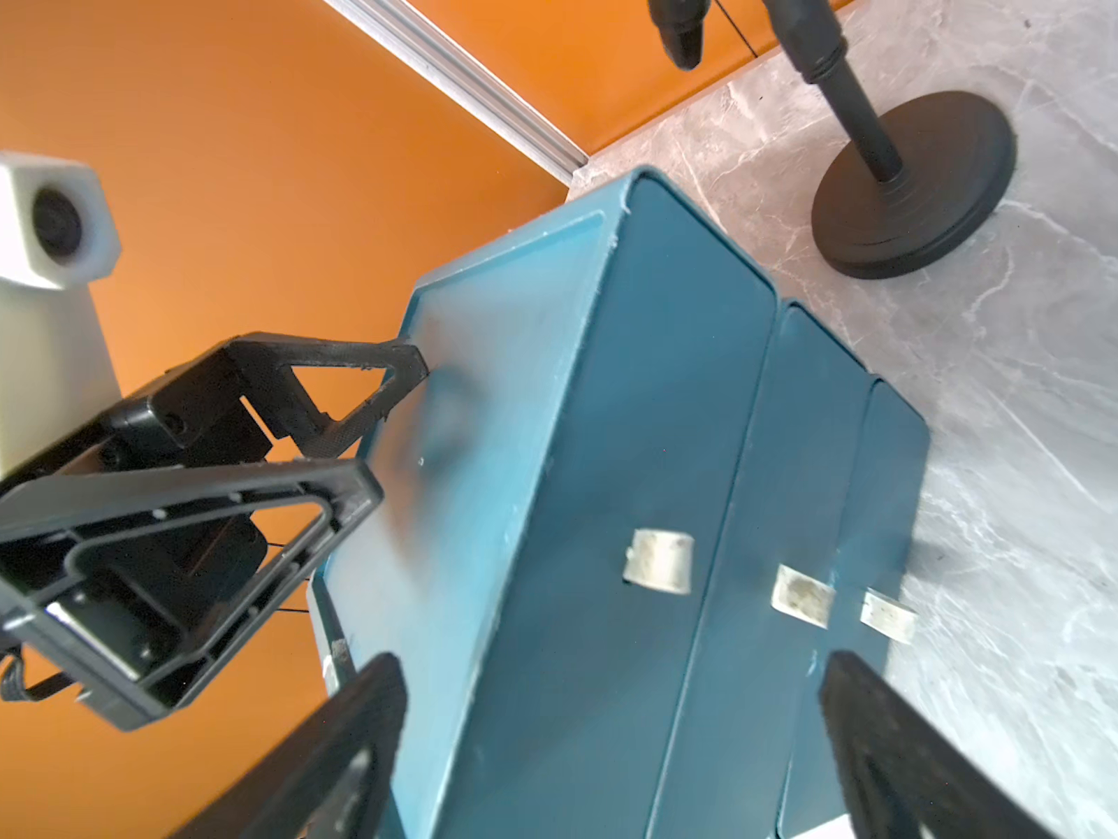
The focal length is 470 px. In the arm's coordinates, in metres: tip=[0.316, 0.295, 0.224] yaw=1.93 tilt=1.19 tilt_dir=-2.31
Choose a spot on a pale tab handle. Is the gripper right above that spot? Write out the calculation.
Pale tab handle: pixel (656, 558)
Going straight down, the gripper lands at: (960, 690)
Offset right in the picture ≈ -0.007 m
Offset up in the picture ≈ 0.026 m
Picture right, in the arm's axes = (cos(yaw), sin(yaw)) = (cos(1.93), sin(1.93)) = (-0.352, 0.936)
Picture up, in the arm's axes = (-sin(yaw), cos(yaw)) = (-0.936, -0.352)
Move = offset right × picture right + offset up × picture up = -0.007 × (-0.352, 0.936) + 0.026 × (-0.936, -0.352) = (-0.022, -0.016) m
Target = tip + move = (0.316, 0.295) + (-0.022, -0.016) = (0.294, 0.279) m
Distance to move = √((-0.022)² + (-0.016)²) = 0.027 m
Lined up (within 0.02 m)? 0.027 ≥ 0.02, so no
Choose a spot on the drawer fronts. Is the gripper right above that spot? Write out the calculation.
Drawer fronts: pixel (648, 435)
Going straight down, the gripper lands at: (960, 690)
Offset right in the picture ≈ -0.002 m
Offset up in the picture ≈ 0.056 m
Picture right, in the arm's axes = (cos(yaw), sin(yaw)) = (cos(1.93), sin(1.93)) = (-0.352, 0.936)
Picture up, in the arm's axes = (-sin(yaw), cos(yaw)) = (-0.936, -0.352)
Move = offset right × picture right + offset up × picture up = -0.002 × (-0.352, 0.936) + 0.056 × (-0.936, -0.352) = (-0.052, -0.022) m
Target = tip + move = (0.316, 0.295) + (-0.052, -0.022) = (0.264, 0.273) m
Distance to move = √((-0.052)² + (-0.022)²) = 0.056 m
Lined up (within 0.02 m)? 0.056 ≥ 0.02, so no
